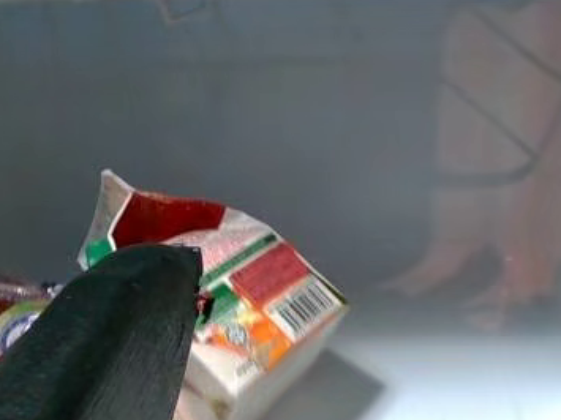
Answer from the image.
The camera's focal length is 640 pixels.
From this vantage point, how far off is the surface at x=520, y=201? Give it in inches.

I'd say 14.6 in.

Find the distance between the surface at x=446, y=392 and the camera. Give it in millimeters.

Around 296 mm.

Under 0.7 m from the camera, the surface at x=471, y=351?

Yes.

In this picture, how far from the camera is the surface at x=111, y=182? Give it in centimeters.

It's roughly 28.4 cm from the lens.

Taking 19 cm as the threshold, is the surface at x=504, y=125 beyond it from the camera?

Yes.

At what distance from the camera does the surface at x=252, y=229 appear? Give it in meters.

0.284 m or so.

